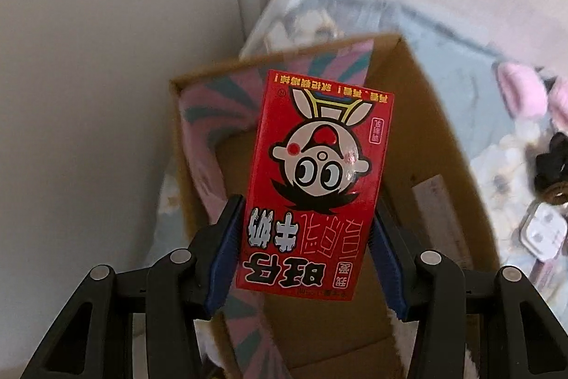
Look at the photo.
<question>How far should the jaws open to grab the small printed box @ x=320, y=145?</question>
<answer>46 mm.</answer>
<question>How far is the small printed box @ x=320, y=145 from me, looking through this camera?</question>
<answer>99 mm.</answer>
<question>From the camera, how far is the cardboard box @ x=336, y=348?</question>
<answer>204 mm.</answer>
